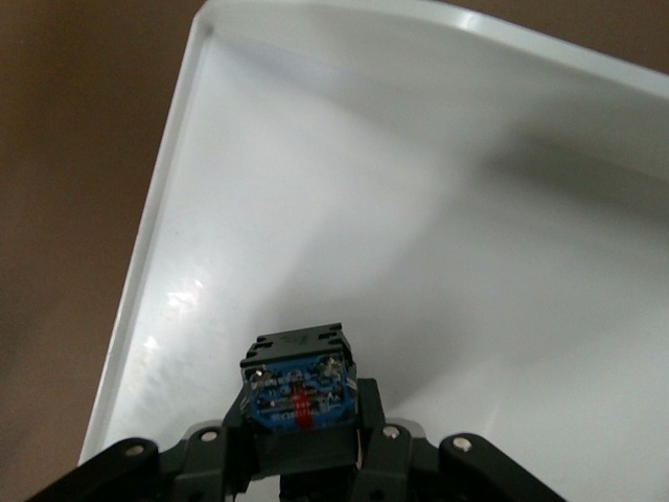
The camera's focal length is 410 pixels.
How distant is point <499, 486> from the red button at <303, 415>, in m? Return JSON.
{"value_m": 0.06}
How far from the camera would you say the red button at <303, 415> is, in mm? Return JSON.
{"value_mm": 129}
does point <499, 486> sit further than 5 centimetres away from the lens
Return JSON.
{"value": true}
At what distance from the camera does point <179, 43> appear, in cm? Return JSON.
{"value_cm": 20}
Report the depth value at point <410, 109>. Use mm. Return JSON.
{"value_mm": 154}
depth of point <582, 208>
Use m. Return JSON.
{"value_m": 0.16}
